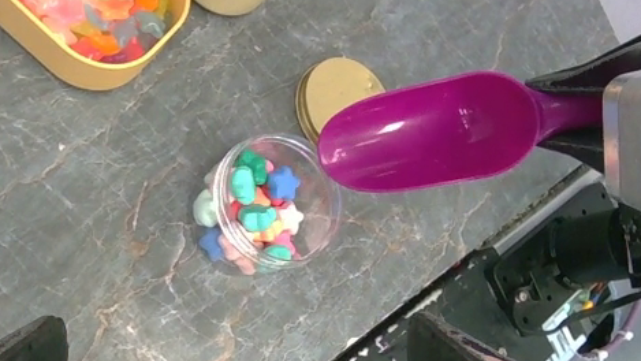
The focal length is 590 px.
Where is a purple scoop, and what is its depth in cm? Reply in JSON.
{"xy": [447, 130], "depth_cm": 33.4}
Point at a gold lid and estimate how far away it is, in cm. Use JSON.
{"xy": [339, 82], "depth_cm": 45.5}
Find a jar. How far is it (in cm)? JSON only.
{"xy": [269, 224], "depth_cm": 37.6}
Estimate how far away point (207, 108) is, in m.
0.411
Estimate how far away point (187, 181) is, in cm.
39.6
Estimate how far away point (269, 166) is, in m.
0.393
